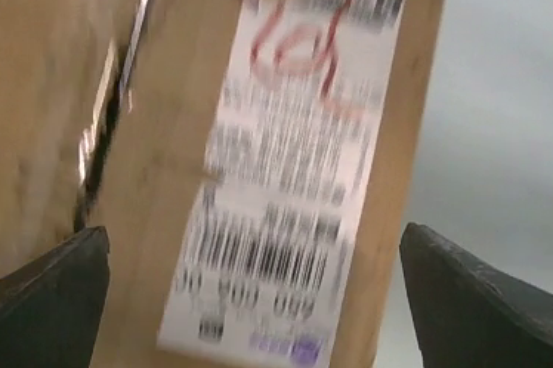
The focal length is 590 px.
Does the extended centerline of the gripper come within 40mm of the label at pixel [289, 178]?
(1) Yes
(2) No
1

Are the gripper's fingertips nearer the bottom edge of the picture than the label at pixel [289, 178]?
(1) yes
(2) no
1

